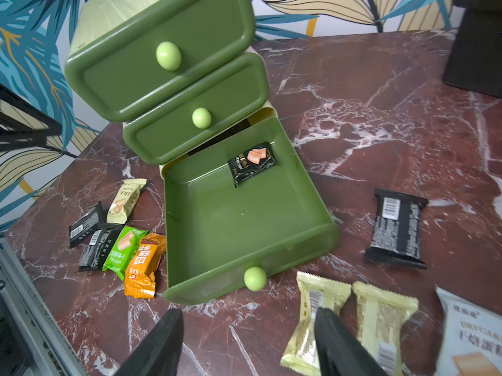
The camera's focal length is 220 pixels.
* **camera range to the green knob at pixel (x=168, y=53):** 0.22 m.
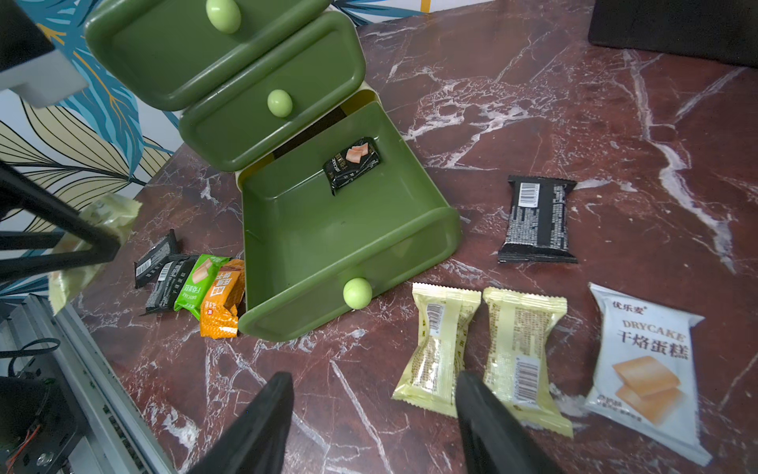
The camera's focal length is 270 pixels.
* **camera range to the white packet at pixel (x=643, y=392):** 0.15 m.
